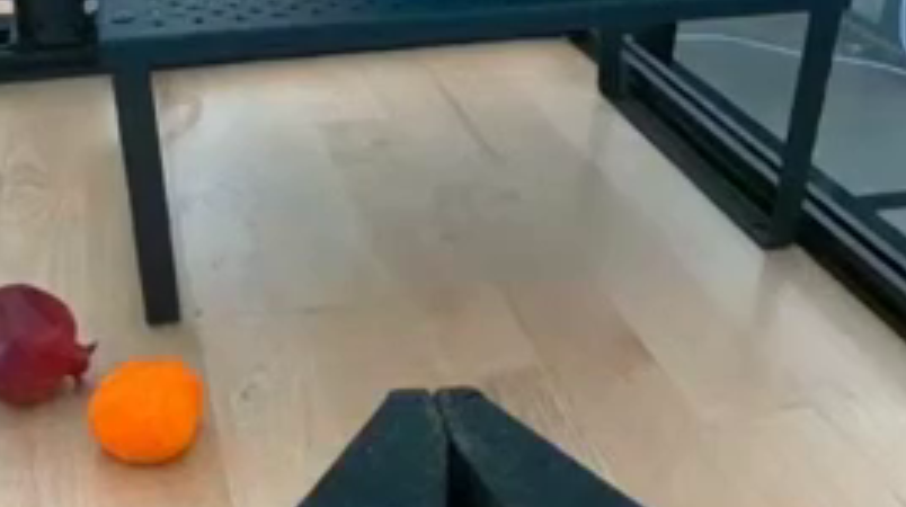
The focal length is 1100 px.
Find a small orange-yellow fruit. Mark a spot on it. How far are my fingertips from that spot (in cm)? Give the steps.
Where the fingertips would meet: pixel (427, 432), depth ≈ 10.9 cm
Small orange-yellow fruit: pixel (150, 397), depth ≈ 40.7 cm
Forward = object depth - fingertip depth = 40.7 - 10.9 = 29.8 cm
Right of the fingertips ≈ -7.4 cm
Down from the fingertips ≈ 3.8 cm
Straight-line distance = sqrt(forward^2 + right^2 + down^2) = sqrt(29.8^2 + (-7.4)^2 + 3.8^2) = 30.9 cm
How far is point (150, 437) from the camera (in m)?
0.40
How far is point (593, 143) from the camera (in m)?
0.65
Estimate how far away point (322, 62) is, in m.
0.77
